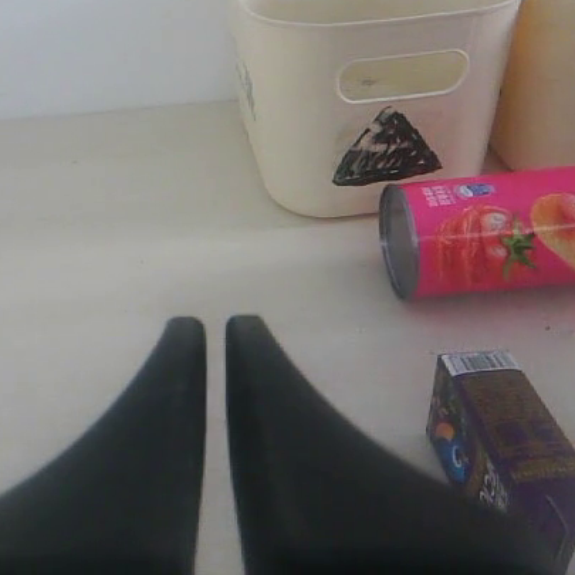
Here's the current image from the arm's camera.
[request] To push the purple carton at column 504, row 450 off the nearer of the photo's left and right edges, which side of it do I poke, left or right?
a) right
b) left
[reply] b) left
[request] With the gripper at the image centre, which of its sides is less likely to bump the purple carton at column 504, row 450, left or right?
a) right
b) left
[reply] b) left
